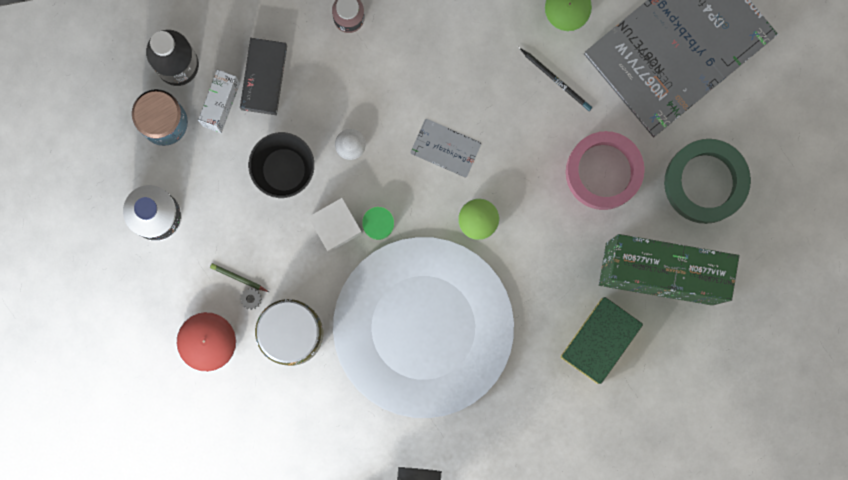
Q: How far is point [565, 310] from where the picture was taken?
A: Approximately 3.5 m
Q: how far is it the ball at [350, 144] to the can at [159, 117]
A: Approximately 0.3 m
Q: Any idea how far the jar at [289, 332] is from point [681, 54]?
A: Approximately 0.7 m
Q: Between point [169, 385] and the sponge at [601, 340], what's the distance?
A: Approximately 0.6 m
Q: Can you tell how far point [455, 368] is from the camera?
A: Approximately 3.5 m
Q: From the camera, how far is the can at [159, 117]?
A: Approximately 3.4 m
